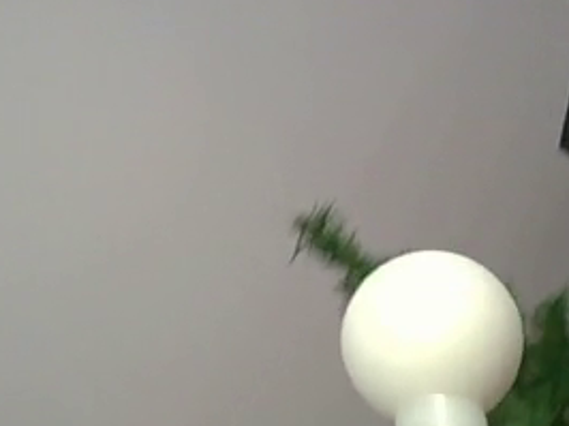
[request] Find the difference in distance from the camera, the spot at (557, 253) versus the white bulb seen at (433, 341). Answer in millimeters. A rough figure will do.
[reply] Around 916 mm
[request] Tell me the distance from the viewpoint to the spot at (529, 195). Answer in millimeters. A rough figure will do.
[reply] Around 1016 mm
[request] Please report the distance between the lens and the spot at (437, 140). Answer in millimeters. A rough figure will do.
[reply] Around 984 mm
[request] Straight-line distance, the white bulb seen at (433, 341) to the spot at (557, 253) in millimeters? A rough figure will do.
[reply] Around 971 mm
